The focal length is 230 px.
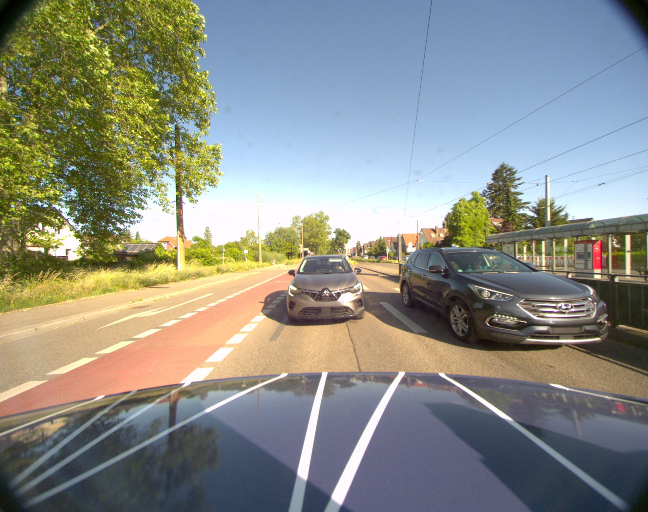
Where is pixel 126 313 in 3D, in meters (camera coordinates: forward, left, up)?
(7.44, 6.49, -1.81)

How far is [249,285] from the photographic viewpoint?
1361 centimetres

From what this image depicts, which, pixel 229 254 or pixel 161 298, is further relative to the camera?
pixel 229 254

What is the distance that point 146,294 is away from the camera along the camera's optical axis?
1027cm

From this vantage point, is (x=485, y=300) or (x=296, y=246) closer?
(x=485, y=300)

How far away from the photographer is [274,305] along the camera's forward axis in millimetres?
7829

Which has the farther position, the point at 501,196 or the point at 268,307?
the point at 501,196

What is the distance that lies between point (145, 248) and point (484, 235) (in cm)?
5445

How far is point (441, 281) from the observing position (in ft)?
15.3

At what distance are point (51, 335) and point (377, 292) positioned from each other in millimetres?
9914

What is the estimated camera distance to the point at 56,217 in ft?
28.0

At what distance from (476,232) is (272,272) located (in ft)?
119

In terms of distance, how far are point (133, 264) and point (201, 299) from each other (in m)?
18.9

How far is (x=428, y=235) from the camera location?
6998cm

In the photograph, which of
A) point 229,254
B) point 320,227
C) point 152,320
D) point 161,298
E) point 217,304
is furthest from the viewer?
point 320,227

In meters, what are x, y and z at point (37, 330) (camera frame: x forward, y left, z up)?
(5.49, 6.94, -1.72)

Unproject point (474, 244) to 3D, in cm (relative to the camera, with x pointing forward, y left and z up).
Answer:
(4044, -2648, 245)

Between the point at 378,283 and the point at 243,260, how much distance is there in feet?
89.8

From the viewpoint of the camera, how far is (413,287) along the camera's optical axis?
19.6 ft

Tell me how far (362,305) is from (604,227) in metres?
13.9

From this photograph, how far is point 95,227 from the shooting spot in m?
13.0

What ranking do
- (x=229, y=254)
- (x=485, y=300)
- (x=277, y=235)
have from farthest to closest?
(x=277, y=235)
(x=229, y=254)
(x=485, y=300)

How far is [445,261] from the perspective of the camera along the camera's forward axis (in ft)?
16.0
